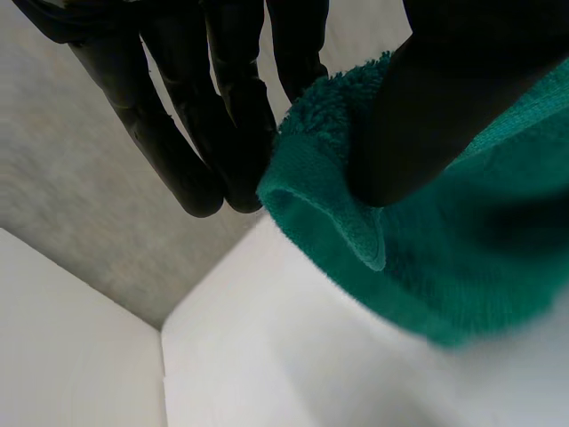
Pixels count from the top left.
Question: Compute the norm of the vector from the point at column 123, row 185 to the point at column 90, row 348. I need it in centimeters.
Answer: approximately 28.2 cm

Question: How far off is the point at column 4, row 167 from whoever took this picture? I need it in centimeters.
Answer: approximately 56.4 cm

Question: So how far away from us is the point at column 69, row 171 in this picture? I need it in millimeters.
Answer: approximately 602 mm

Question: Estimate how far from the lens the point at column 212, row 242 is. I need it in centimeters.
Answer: approximately 73.8 cm

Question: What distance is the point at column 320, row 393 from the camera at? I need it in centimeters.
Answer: approximately 36.4 cm

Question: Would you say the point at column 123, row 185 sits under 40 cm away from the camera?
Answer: no

